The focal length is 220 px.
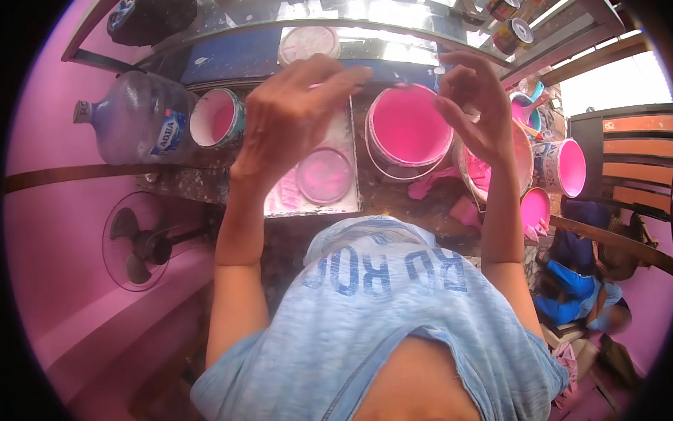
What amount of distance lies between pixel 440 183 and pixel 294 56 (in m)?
0.566

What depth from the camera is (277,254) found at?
56.60 inches

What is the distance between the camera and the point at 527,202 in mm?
438

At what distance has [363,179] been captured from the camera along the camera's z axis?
62.5cm

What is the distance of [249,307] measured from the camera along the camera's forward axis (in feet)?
0.776

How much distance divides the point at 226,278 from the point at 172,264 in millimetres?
965

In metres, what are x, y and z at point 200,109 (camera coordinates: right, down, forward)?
(-0.373, -0.270, 0.480)

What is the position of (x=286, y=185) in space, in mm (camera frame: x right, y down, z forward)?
(-140, -70, 615)

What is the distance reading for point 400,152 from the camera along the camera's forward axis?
520mm

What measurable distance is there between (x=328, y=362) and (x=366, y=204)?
0.515 metres

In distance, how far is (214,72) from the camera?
566 millimetres

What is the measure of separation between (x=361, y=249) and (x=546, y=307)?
2.117 metres

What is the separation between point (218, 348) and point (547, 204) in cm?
79.8

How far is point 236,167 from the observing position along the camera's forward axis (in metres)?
0.201

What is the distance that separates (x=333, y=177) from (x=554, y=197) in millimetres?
838

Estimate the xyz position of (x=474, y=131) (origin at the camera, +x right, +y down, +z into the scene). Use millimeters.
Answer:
(127, -74, 170)

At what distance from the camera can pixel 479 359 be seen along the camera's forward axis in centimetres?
13.2

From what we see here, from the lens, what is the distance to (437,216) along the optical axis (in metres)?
0.615
